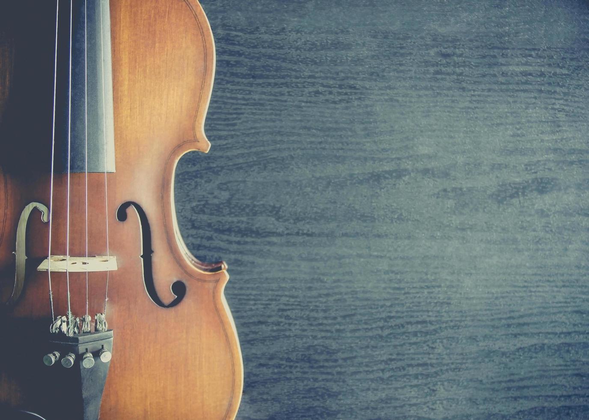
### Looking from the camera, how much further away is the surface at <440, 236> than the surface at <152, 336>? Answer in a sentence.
Relative to the camera, the surface at <440, 236> is deeper than the surface at <152, 336> by 8.9 cm.

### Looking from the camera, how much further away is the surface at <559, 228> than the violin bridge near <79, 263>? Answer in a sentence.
Relative to the camera, the surface at <559, 228> is deeper than the violin bridge near <79, 263> by 10.4 cm.

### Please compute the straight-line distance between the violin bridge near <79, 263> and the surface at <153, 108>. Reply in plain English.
Straight-line distance, the violin bridge near <79, 263> to the surface at <153, 108>: 10.7 cm.

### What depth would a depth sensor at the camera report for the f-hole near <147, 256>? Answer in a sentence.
The f-hole near <147, 256> has a depth from the camera of 32.1 cm.

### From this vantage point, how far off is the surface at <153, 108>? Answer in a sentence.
The surface at <153, 108> is at a depth of 32.2 cm.

